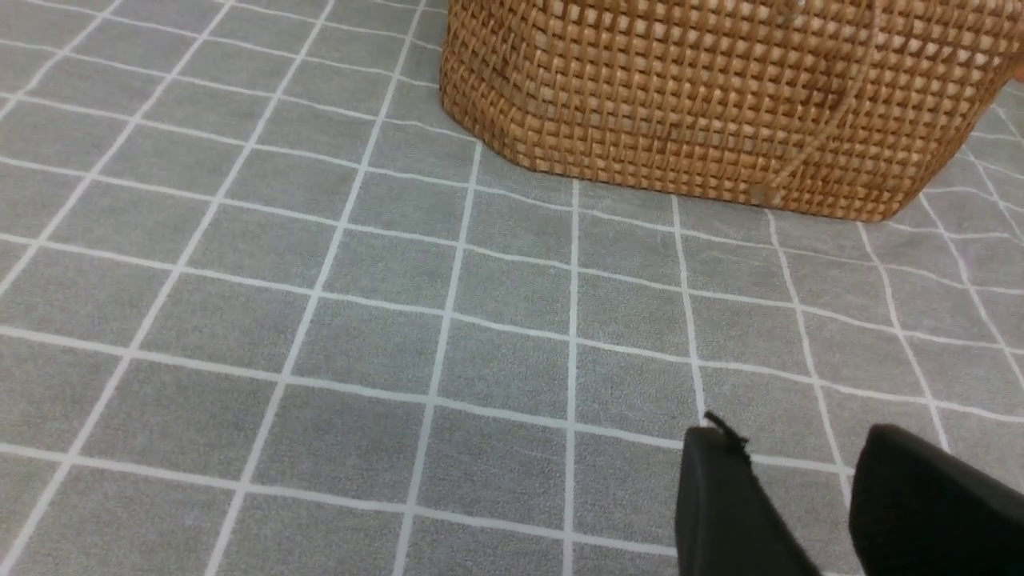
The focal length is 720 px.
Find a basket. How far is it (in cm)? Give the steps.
Pixel: (720, 105)
Edge pixels: (445, 111), (985, 111)
Size in pixels = 985 - 445 = 540 px
Actual size ≈ 24.3 cm
Distance from the camera = focal length · actual size / size in pixels = 720 · 24.3 / 540 = 32.4 cm
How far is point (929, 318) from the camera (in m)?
0.319
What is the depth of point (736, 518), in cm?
8.6
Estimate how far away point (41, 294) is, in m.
0.235
